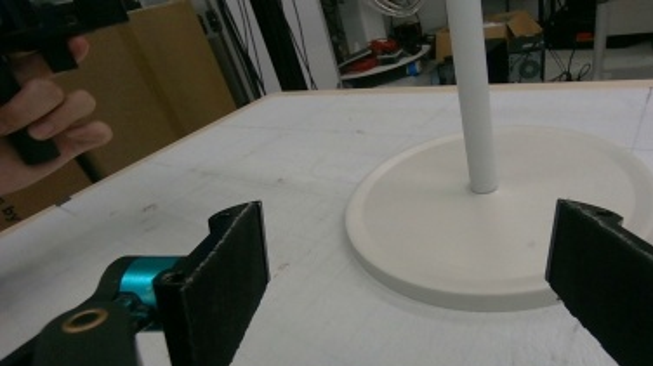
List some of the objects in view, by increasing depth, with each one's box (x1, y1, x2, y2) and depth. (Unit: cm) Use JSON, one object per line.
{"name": "brown cardboard box", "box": [0, 161, 90, 231], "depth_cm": 163.8}
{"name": "brown cardboard box", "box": [59, 0, 234, 179], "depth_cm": 177.4}
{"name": "brown cardboard box", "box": [436, 10, 542, 62], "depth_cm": 237.9}

